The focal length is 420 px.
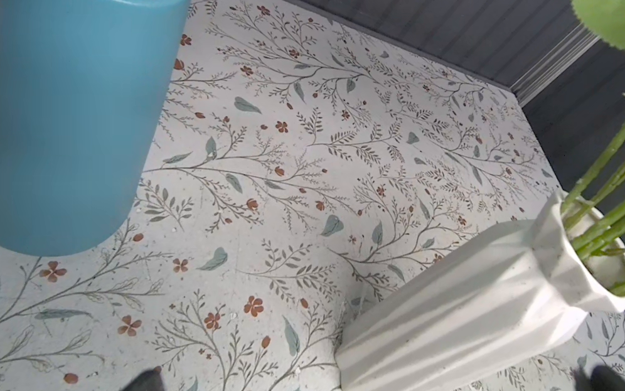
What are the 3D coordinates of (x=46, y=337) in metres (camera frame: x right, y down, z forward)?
(-0.167, 0.083, 0.312)

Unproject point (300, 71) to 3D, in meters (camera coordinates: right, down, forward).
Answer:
(-0.013, -0.159, 0.567)

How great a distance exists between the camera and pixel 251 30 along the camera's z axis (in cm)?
55.8

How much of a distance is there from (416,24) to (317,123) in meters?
0.363

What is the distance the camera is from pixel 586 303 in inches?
8.62

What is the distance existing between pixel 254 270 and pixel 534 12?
0.730m

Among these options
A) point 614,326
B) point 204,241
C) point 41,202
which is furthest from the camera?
point 614,326

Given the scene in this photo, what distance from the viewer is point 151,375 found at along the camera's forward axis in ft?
0.331

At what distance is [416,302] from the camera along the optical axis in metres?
0.309

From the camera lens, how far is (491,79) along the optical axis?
2.988ft

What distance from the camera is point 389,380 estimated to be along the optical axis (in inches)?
13.37

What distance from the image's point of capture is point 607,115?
0.767 m

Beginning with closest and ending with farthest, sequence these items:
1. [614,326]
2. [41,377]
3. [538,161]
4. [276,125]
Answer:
[41,377] → [276,125] → [614,326] → [538,161]

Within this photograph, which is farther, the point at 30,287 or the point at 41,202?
the point at 30,287

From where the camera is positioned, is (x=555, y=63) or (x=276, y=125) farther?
(x=555, y=63)

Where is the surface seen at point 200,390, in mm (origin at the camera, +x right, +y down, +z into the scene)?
(-77, 129, 336)

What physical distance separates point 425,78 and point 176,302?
0.551 m

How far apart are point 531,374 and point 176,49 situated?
508mm

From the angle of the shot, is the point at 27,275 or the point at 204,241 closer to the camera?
the point at 27,275

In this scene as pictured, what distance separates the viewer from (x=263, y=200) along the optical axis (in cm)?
44.0

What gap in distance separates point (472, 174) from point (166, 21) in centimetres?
55.1

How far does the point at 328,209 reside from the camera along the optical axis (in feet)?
1.553

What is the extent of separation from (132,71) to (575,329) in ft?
0.923
